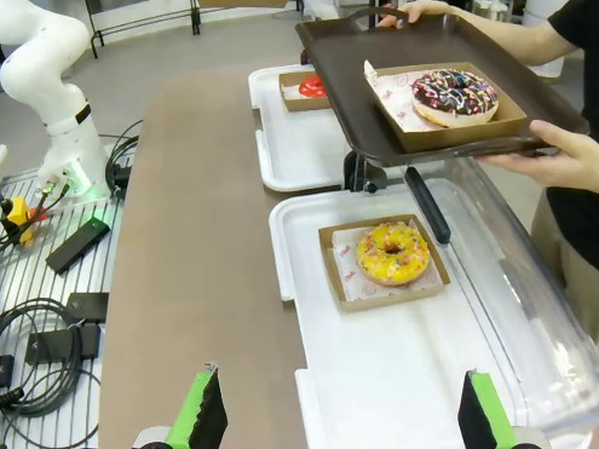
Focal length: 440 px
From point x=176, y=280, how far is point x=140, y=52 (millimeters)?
3559 millimeters
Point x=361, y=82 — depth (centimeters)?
56.5 centimeters
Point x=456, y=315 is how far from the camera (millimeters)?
509 millimeters
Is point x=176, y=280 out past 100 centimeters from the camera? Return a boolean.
false
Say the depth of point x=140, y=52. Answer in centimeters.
351.9 centimeters
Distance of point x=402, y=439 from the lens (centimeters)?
40.1 centimeters
